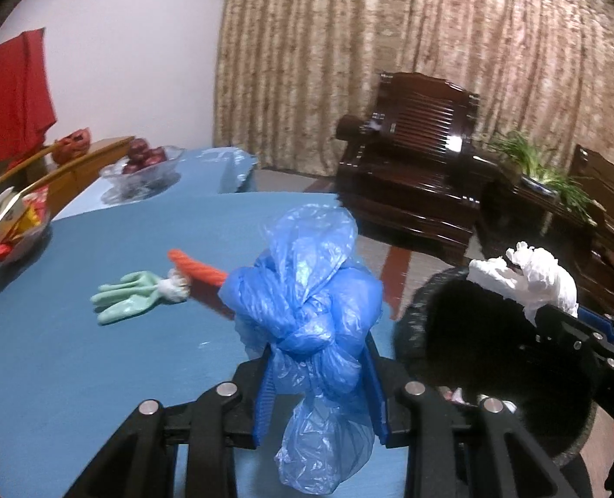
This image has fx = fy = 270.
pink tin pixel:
not found
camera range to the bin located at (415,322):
28.1 centimeters
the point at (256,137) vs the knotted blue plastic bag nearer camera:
the knotted blue plastic bag
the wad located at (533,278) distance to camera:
13.4 centimeters
